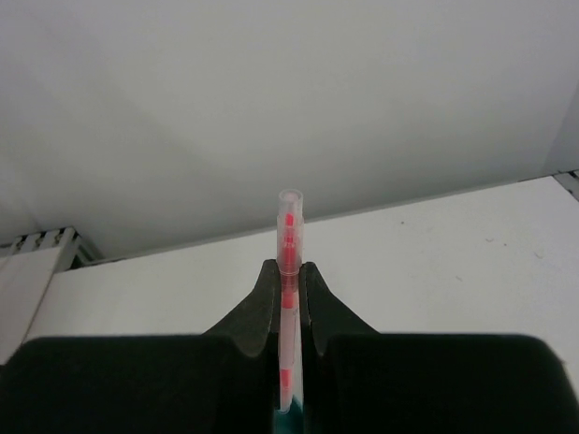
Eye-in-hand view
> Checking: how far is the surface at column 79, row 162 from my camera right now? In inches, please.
It's roughly 20 in from the lens.
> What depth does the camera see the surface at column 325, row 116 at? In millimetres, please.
Looks like 495 mm.
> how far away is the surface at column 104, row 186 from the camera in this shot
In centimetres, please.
About 54 cm.
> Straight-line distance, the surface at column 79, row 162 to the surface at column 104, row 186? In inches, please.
That's roughly 2 in.
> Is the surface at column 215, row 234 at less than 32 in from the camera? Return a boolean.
True
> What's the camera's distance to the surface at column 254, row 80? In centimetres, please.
I'd estimate 45 cm.
